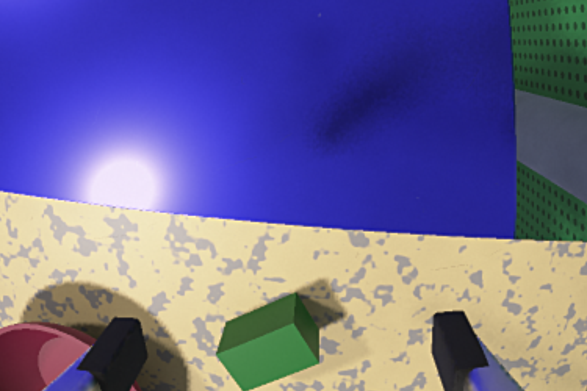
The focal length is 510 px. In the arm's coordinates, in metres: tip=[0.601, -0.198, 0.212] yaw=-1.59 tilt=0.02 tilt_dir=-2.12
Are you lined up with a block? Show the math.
Block: at (270, 343)
Spot straight below the gripper: (299, 205)
Offset right in the picture: about -0.017 m
Offset up in the picture: about -0.058 m
Picture right, in the arm's axes = (cos(yaw), sin(yaw)) = (cos(-1.59), sin(-1.59)) = (-0.019, -1.000)
Picture up, in the arm's axes = (-sin(yaw), cos(yaw)) = (1.000, -0.019)
Move = offset right * picture right + offset up * picture up = -0.017 * (-0.019, -1.000) + (-0.058) * (1.000, -0.019) = (-0.058, 0.018) m
Goal = tip + move = (0.601, -0.198) + (-0.058, 0.018) = (0.543, -0.180) m
Length of the move = sqrt((-0.058)^2 + 0.018^2) = 0.061 m
Lined up (within 0.02 m)? 0.061 >= 0.02, so no
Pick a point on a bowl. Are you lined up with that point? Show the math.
Bowl: at (36, 365)
Spot straight below the gripper: (299, 205)
Offset right in the picture: about -0.173 m
Offset up in the picture: about -0.099 m
Picture right, in the arm's axes = (cos(yaw), sin(yaw)) = (cos(-1.59), sin(-1.59)) = (-0.019, -1.000)
Picture up, in the arm's axes = (-sin(yaw), cos(yaw)) = (1.000, -0.019)
Move = offset right * picture right + offset up * picture up = -0.173 * (-0.019, -1.000) + (-0.099) * (1.000, -0.019) = (-0.096, 0.175) m
Goal = tip + move = (0.601, -0.198) + (-0.096, 0.175) = (0.505, -0.023) m
Length of the move = sqrt((-0.096)^2 + 0.175^2) = 0.200 m
Lined up (within 0.02 m)? 0.200 >= 0.02, so no
